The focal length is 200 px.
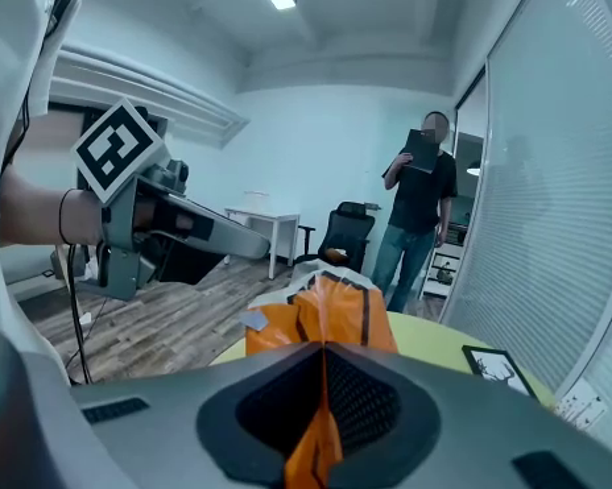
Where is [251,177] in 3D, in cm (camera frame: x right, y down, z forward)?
(-79.4, -96.3, 273.3)

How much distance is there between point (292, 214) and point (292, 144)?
925mm

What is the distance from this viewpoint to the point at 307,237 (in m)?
1.909

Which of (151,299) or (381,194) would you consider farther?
(381,194)

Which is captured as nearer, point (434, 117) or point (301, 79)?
point (434, 117)

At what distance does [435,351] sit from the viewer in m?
0.409

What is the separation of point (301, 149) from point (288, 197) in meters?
0.638

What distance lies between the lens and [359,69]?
191.5 centimetres

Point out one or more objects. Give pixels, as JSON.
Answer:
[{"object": "wrapper", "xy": [331, 302]}]

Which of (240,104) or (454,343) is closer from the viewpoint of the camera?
(454,343)

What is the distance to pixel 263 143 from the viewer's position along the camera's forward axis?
2.567m

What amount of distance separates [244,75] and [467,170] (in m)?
4.146

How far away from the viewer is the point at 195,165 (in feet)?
8.340

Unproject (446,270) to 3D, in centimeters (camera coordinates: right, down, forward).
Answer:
(201.4, 38.4, 242.5)

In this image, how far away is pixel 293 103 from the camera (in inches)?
90.66

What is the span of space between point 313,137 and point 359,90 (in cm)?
82.3

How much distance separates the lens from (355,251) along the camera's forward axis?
195.7cm

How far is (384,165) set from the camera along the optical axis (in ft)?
6.715
